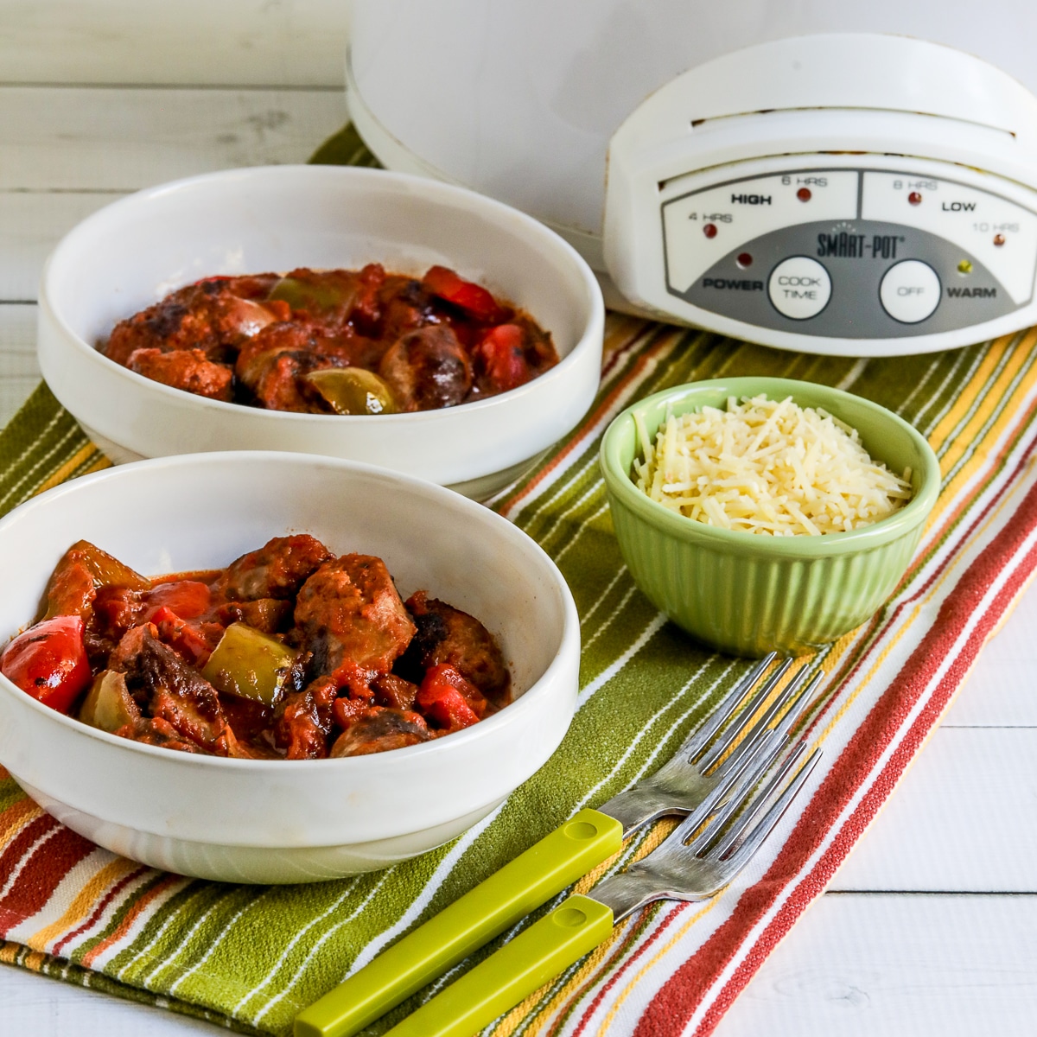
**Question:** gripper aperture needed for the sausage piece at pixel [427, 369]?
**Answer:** 1.1 inches

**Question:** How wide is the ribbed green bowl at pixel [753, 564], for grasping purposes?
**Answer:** 3.3 inches

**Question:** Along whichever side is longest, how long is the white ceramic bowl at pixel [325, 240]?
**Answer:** 6.9 inches

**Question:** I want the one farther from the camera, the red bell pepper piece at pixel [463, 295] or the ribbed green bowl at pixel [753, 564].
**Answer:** The red bell pepper piece

